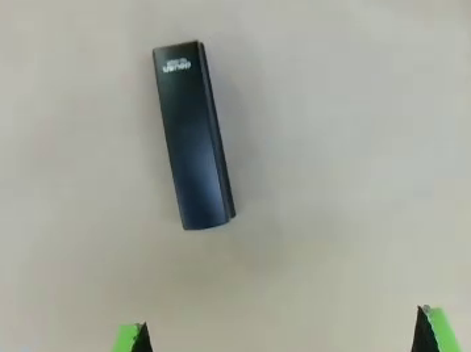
Operator: Before I do anything, I need to know how wide the stapler is.
Robot: 3.2 cm
Operator: How far away does the stapler sit from the point where this was shot?
Robot: 27.3 cm
Operator: What does the stapler measure lengthwise?
Robot: 10.9 cm
